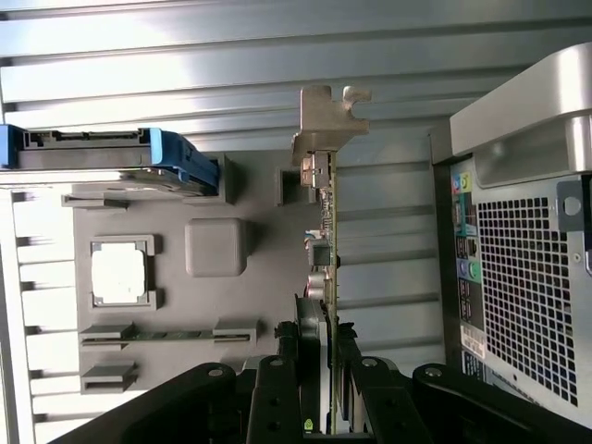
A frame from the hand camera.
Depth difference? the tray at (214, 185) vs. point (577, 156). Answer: Close to 10.3 centimeters.
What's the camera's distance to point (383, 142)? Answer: Somewhere near 32.4 centimeters.
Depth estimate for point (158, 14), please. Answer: It's 32.2 centimeters away.
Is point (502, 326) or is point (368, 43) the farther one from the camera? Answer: Point (368, 43), I'd say.
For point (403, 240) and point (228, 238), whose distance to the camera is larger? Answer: Looks like point (403, 240).
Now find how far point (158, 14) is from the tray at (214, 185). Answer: They're about 17.8 centimeters apart.
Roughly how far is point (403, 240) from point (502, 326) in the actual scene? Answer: Somewhere around 10.6 centimeters.
